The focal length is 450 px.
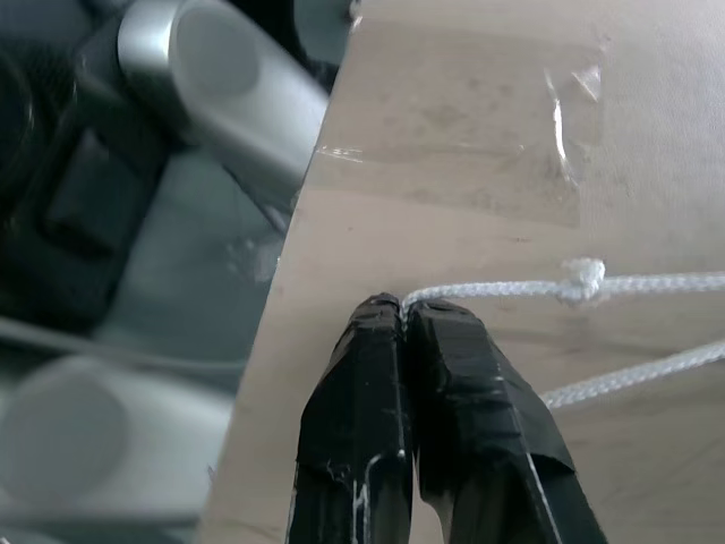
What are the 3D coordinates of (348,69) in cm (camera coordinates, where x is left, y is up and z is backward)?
(0.2, 6.1, -13.2)

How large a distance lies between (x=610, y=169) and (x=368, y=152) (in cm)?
6.3

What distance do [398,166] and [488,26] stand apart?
0.188 ft

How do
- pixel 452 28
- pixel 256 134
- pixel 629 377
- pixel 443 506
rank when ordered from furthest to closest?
pixel 256 134 > pixel 452 28 > pixel 629 377 > pixel 443 506

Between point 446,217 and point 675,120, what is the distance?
0.239 ft

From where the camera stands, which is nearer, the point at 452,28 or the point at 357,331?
the point at 357,331

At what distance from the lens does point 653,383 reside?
95 millimetres

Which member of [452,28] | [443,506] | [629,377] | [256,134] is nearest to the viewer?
[443,506]

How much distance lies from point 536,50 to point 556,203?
52 mm

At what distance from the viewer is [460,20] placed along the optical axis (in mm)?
135

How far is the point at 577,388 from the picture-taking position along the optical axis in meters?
0.095

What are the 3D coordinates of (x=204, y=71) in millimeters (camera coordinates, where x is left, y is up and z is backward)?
(92, 124, -271)

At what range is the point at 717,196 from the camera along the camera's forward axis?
0.359 ft

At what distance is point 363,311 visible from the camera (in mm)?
85

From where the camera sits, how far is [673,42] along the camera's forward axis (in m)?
0.129

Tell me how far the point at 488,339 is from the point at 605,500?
0.050m

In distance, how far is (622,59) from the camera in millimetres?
129

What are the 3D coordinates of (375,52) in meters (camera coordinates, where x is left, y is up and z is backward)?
(-0.006, 0.067, -0.133)

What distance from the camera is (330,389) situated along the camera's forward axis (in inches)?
2.55

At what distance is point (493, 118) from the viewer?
0.127 m

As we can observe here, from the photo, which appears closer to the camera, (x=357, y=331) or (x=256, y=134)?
(x=357, y=331)

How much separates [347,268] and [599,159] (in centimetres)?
7.3
